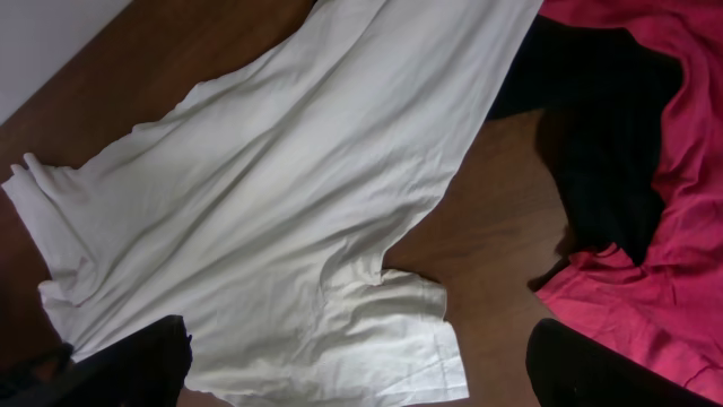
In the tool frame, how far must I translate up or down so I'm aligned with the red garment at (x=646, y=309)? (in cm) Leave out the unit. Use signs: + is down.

+13.8

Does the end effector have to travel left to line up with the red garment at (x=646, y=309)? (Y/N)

N

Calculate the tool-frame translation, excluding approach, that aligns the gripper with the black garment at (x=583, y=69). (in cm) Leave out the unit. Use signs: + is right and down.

(+18.3, -4.7)

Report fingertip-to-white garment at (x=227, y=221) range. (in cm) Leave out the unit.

35.7

